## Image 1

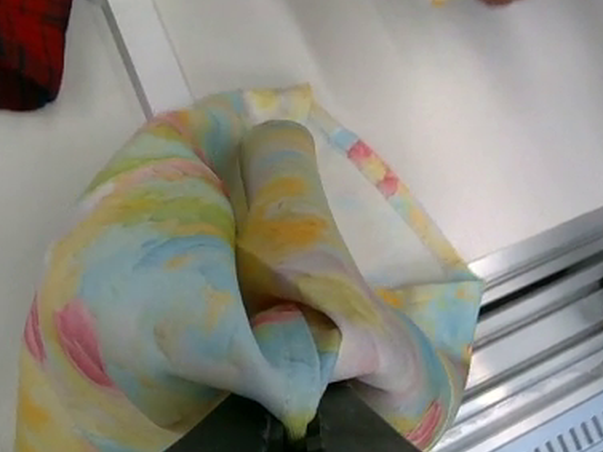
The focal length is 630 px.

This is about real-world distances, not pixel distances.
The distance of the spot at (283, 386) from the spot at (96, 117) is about 38.4 centimeters.
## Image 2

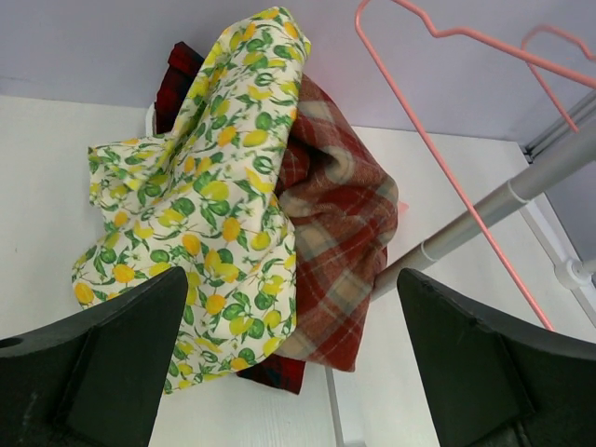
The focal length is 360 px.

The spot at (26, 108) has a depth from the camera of 59.6 centimeters.
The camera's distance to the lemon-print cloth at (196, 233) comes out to 35.1 centimeters.
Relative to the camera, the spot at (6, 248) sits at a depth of 48.6 centimeters.
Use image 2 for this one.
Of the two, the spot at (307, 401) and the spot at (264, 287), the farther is the spot at (307, 401).
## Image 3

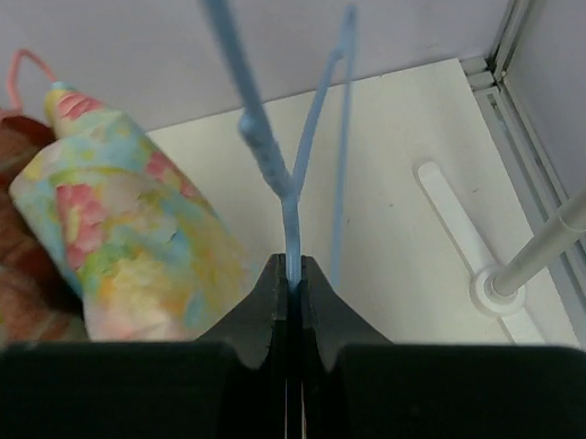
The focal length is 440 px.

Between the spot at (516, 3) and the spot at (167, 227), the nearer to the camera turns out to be the spot at (167, 227).
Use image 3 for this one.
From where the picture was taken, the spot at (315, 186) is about 61.5 centimeters away.
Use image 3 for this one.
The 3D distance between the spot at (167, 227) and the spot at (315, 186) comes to 39.0 centimeters.
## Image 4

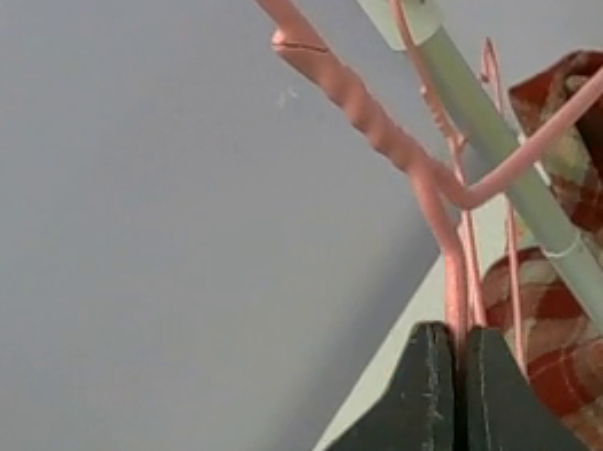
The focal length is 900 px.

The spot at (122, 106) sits 92.4 centimeters from the camera.
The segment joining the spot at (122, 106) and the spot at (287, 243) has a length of 24.1 centimeters.
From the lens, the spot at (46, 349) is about 89.9 centimeters away.
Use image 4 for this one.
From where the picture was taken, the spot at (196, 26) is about 95.9 centimeters away.
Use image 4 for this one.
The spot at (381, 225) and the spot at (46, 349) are 41.8 centimeters apart.
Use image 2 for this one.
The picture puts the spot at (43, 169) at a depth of 55.3 centimeters.
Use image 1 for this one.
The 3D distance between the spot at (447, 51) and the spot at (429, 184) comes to 12.0 centimeters.
